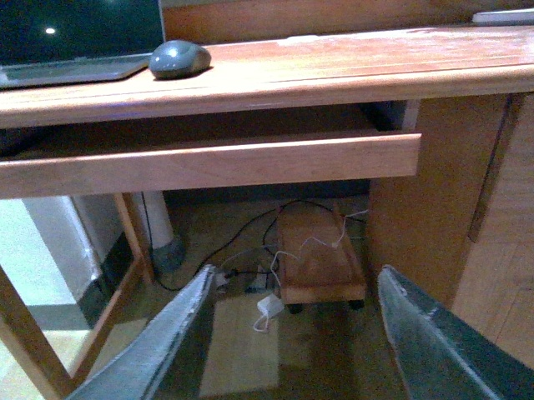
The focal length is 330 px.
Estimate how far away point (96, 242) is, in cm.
99.9
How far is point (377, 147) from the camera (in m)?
0.34
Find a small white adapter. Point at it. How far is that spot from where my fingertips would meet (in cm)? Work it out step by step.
Where the fingertips would meet: at (293, 278), depth ≈ 10.0 cm
Small white adapter: at (269, 306), depth ≈ 101.5 cm
Forward = object depth - fingertip depth = 101.5 - 10.0 = 91.5 cm
Right of the fingertips ≈ 0.0 cm
Down from the fingertips ≈ 29.0 cm
Straight-line distance = sqrt(forward^2 + right^2 + down^2) = sqrt(91.5^2 + 0.0^2 + 29.0^2) = 96.0 cm
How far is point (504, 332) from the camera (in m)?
0.55
